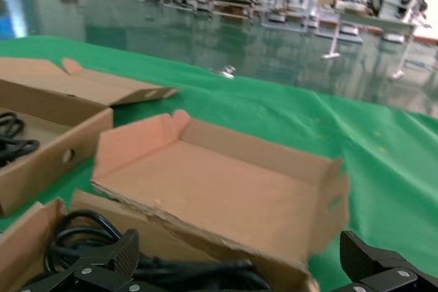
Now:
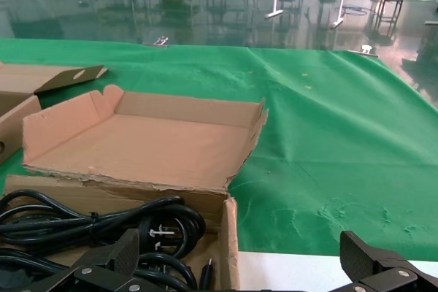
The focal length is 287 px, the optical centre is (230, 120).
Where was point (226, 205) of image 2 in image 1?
[308, 288]
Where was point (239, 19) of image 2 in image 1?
[293, 55]
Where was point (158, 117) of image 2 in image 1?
[222, 152]
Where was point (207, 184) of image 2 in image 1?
[283, 252]
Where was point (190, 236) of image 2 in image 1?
out of view
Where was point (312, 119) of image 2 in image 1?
[388, 189]
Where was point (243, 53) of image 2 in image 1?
[310, 98]
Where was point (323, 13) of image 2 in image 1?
[380, 63]
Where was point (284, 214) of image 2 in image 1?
out of view
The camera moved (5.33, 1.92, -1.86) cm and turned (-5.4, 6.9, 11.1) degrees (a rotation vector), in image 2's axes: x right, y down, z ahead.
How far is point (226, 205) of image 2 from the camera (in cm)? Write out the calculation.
Match in image 1: (308, 288)
Lens distortion: small
Corrected for the turn = (308, 288) rotated by (5.4, -6.9, -11.1) degrees = (295, 236)
Disparity in x = 295 - 226 = 69 px
Pixels from centre = 295 - 230 = 65 px
Depth = (focal length × move right - pixels from centre × move ahead) / disparity = (287 × 5.33 - 65 × (-1.86)) / 69 = (1529.71 - (-120.9)) / 69 = 1650.61 / 69 = 23.9 cm
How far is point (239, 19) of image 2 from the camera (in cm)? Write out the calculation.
Match in image 1: (293, 55)
Lens distortion: small
Corrected for the turn = (293, 55) rotated by (5.4, -6.9, -11.1) degrees = (243, 19)
Disparity in x = 243 - 239 = 4 px, too small to triangulate
Depth ≈ 361.0 cm
